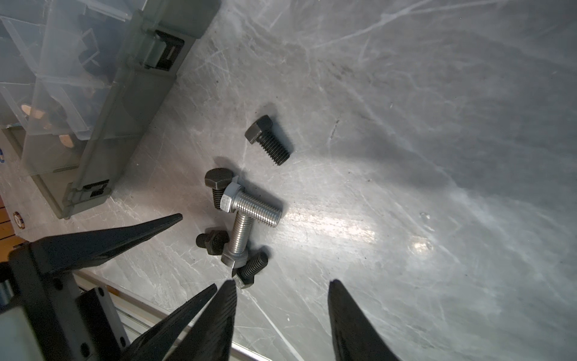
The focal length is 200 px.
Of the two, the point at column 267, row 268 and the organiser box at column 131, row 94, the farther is the point at column 267, row 268.
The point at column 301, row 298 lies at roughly 19.0 cm from the camera.
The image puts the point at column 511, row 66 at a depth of 10.1 cm.
